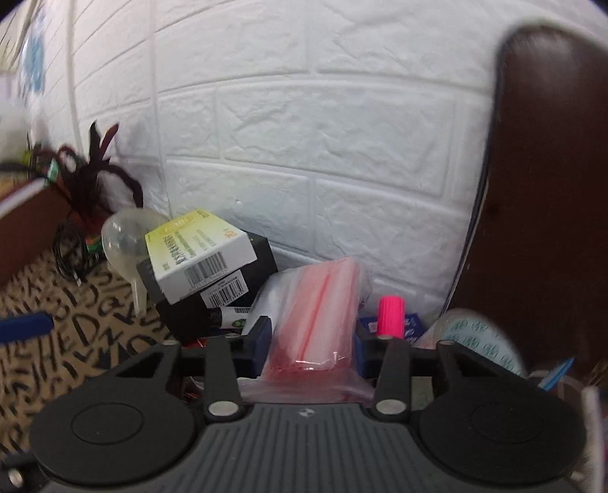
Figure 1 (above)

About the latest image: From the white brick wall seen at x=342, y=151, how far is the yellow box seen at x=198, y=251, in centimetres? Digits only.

11.7

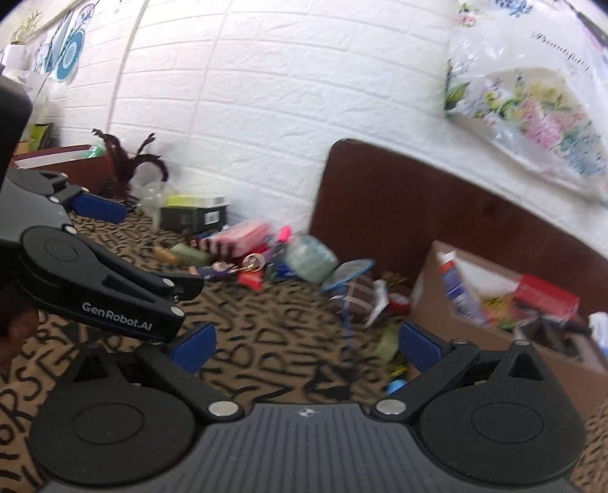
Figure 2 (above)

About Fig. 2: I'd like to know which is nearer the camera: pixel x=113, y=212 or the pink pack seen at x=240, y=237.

pixel x=113, y=212

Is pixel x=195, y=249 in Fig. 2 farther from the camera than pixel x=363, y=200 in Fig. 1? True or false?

True

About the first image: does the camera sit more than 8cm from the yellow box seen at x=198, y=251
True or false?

True

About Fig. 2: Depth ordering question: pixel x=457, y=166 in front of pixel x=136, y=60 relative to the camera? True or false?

True

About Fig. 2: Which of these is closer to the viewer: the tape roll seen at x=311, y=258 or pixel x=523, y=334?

pixel x=523, y=334

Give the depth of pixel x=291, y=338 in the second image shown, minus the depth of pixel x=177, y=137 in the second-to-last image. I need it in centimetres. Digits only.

7.1

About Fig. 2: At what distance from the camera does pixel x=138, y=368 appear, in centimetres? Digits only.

7.2

